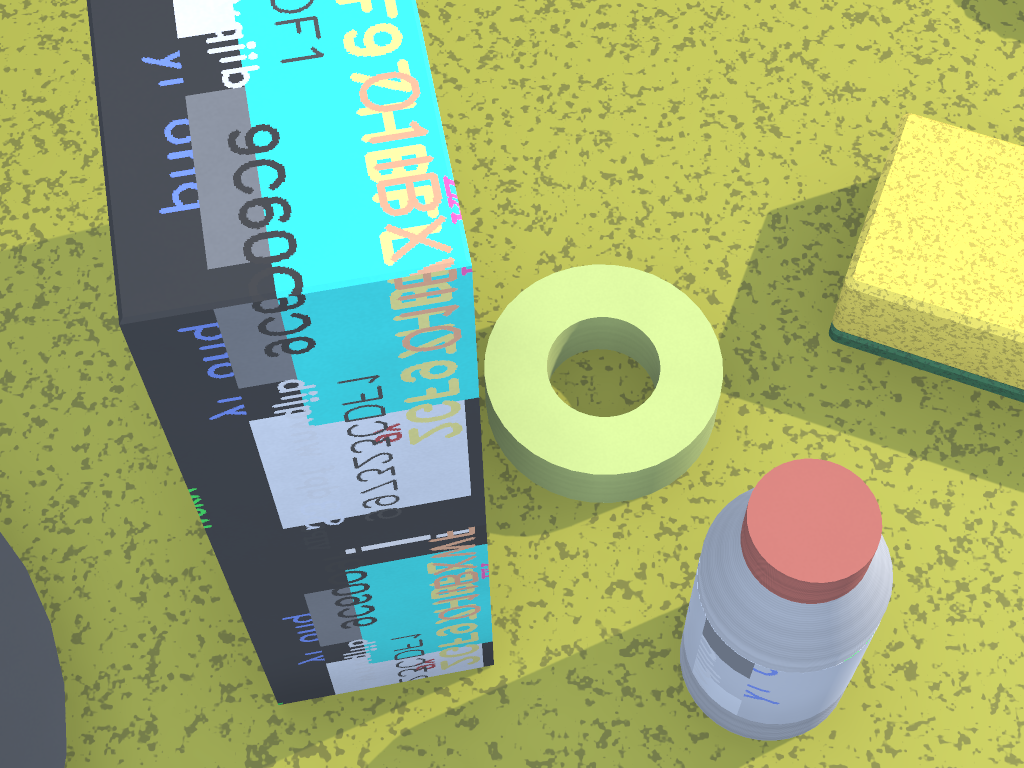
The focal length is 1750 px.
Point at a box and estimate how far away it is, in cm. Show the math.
Position in the image: (304, 322)
Edge pixels: (133, 357), (474, 323)
Size in pixels = √((474 − 133)² + (357 − 323)²) = 343 px
Real size ≈ 5.9 cm
Distance from the camera = focal length × real size ÷ size in pixels = 1750 × 5.9 ÷ 343 = 30.1 cm
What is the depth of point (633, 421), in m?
0.484
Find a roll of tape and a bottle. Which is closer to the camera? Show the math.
Roll of tape: at (630, 329), depth ≈ 50.2 cm
Bottle: at (786, 600), depth ≈ 39.4 cm
Compare the depths: 39.4 < 50.2
Closer: bottle
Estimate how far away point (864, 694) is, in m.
0.467
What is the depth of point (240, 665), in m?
0.472
